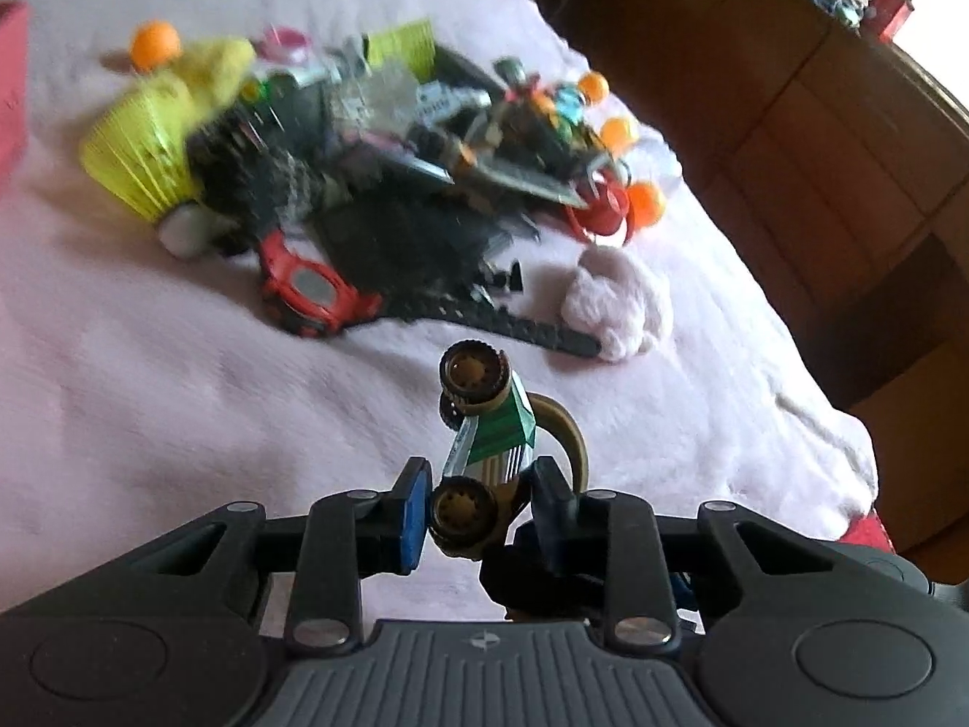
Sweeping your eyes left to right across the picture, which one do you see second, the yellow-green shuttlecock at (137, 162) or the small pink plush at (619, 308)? The small pink plush
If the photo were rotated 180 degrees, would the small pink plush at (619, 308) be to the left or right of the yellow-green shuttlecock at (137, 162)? Left
